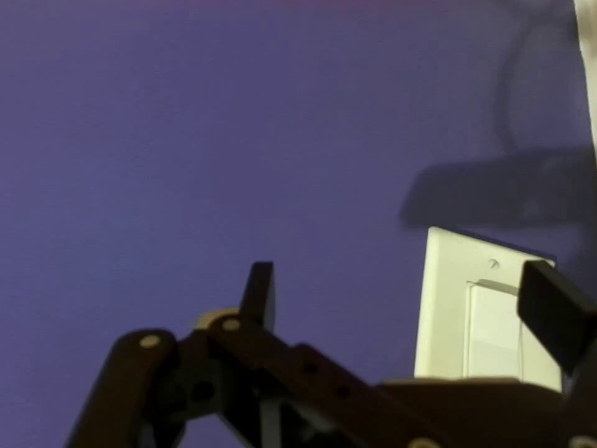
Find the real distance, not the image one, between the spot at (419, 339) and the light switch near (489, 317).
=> About 4.2 cm.
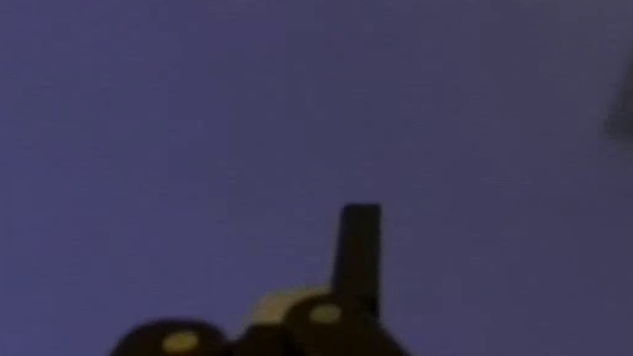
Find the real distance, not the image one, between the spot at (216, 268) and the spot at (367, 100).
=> About 8.2 cm.
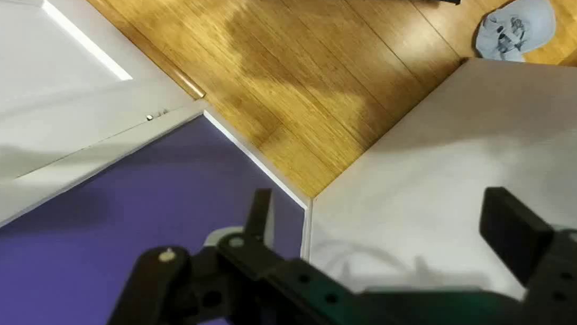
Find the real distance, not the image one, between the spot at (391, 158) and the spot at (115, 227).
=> About 59.5 cm.
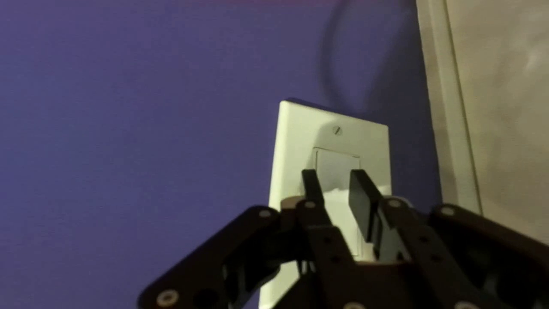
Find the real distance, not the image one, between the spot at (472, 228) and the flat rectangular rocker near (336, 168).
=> About 9.7 cm.
